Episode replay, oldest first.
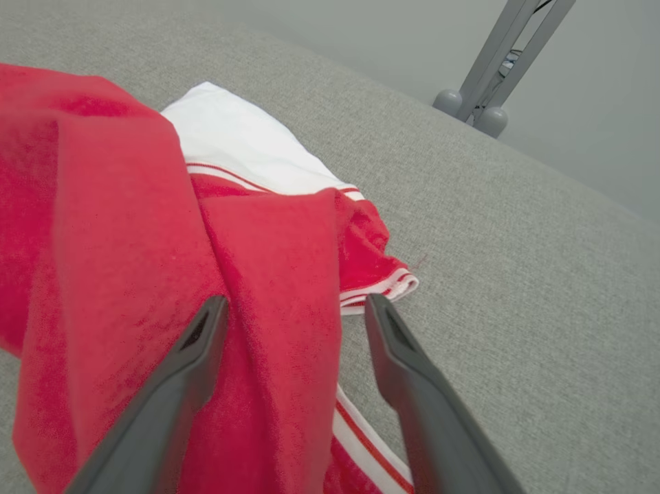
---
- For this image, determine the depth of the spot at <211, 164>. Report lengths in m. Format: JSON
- {"estimate_m": 0.173}
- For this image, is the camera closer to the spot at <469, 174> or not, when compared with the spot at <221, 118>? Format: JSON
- {"estimate": false}
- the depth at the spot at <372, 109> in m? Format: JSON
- {"estimate_m": 0.276}
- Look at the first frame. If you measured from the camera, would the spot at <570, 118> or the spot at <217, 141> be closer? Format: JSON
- {"estimate": "spot at <217, 141>"}
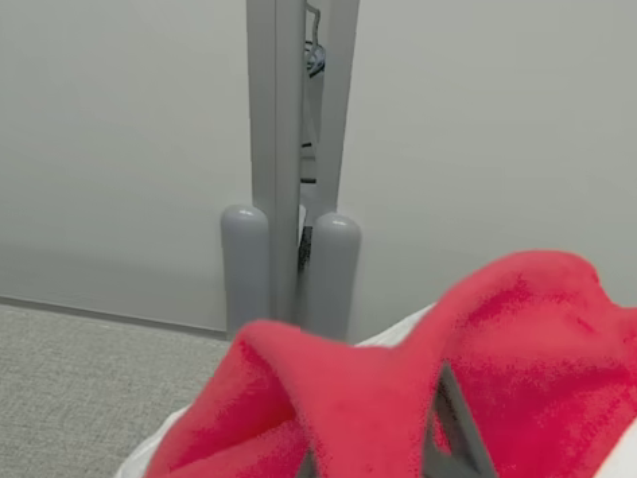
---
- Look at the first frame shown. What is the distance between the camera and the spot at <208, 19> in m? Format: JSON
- {"estimate_m": 0.303}
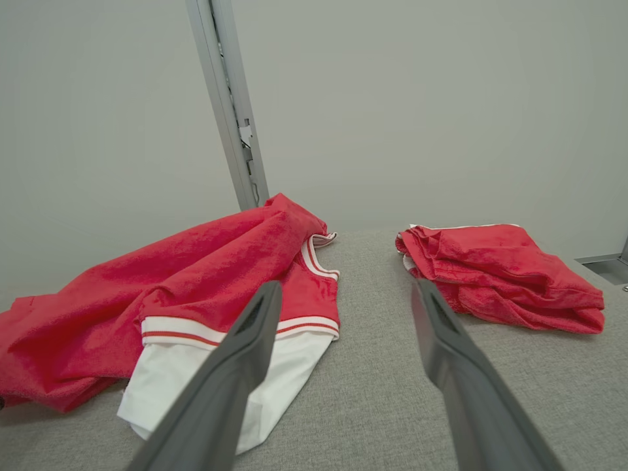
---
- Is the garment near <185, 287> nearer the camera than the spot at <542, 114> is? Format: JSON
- {"estimate": true}
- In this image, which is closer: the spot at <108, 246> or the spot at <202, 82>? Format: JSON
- {"estimate": "spot at <202, 82>"}
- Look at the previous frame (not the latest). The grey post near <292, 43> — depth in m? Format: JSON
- {"estimate_m": 0.440}
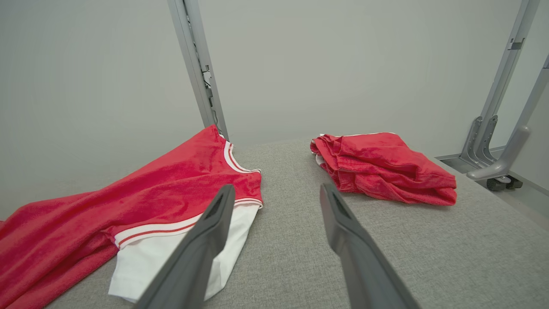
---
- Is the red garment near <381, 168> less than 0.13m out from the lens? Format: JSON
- {"estimate": false}
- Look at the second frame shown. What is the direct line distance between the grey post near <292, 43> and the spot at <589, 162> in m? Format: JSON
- {"estimate_m": 0.216}
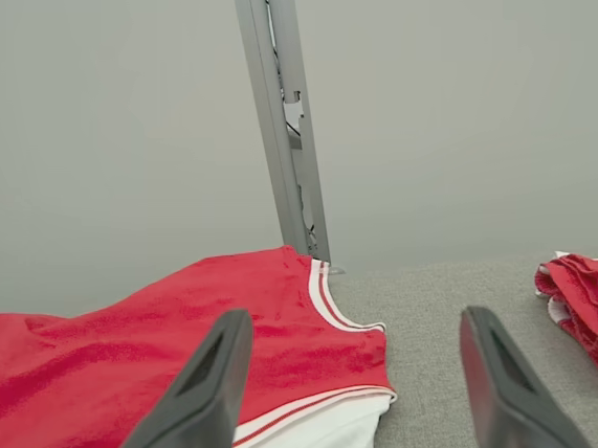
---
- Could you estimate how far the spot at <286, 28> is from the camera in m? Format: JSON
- {"estimate_m": 0.666}
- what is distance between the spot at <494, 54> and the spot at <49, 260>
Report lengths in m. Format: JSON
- {"estimate_m": 0.693}
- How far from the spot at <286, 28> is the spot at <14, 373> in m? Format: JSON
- {"estimate_m": 0.503}
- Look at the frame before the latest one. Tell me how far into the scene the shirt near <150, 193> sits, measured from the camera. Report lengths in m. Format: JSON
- {"estimate_m": 0.240}
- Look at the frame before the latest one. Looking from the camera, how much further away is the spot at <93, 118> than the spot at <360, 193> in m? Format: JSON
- {"estimate_m": 0.367}
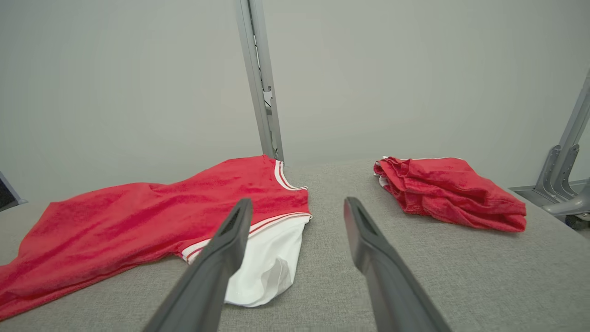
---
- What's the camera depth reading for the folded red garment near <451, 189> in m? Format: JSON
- {"estimate_m": 0.262}
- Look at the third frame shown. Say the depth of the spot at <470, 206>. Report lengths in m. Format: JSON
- {"estimate_m": 0.736}
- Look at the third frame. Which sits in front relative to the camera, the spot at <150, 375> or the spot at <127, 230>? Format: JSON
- {"estimate": "spot at <150, 375>"}
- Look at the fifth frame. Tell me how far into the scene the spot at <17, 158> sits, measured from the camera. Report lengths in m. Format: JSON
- {"estimate_m": 0.752}
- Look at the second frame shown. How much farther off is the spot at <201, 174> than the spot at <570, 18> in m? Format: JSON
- {"estimate_m": 0.133}
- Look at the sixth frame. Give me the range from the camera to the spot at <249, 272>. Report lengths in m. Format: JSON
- {"estimate_m": 0.219}
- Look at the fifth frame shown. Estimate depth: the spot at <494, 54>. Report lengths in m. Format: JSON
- {"estimate_m": 0.648}
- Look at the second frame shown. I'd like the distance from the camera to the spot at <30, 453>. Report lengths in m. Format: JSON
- {"estimate_m": 0.248}
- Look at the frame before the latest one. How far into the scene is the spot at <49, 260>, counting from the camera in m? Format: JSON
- {"estimate_m": 0.805}
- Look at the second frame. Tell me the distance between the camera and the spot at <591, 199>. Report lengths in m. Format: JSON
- {"estimate_m": 0.470}
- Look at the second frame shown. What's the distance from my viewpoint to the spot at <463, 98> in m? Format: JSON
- {"estimate_m": 0.439}
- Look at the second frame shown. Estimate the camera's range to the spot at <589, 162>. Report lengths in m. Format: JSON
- {"estimate_m": 0.451}
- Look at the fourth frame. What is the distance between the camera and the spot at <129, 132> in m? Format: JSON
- {"estimate_m": 0.660}
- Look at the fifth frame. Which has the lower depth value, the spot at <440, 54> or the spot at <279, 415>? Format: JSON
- {"estimate": "spot at <279, 415>"}
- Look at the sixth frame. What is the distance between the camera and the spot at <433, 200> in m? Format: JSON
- {"estimate_m": 0.261}
